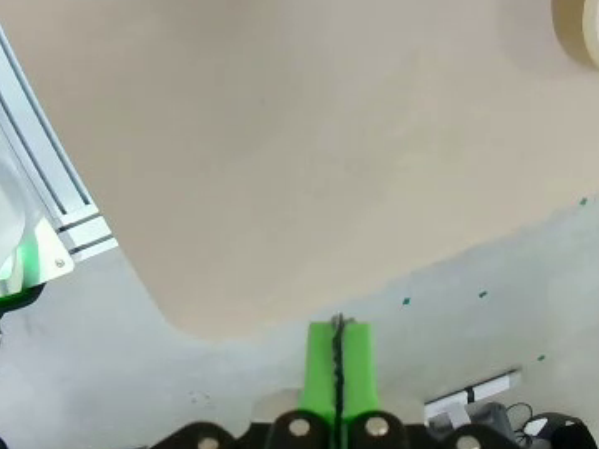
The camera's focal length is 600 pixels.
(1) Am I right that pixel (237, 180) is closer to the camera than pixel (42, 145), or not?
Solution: yes
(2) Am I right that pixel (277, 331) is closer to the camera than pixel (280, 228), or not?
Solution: no
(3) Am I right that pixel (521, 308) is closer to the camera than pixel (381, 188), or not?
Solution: no
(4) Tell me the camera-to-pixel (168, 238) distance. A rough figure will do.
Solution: About 0.49m from the camera.
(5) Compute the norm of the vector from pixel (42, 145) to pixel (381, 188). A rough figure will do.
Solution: It's about 0.35m.
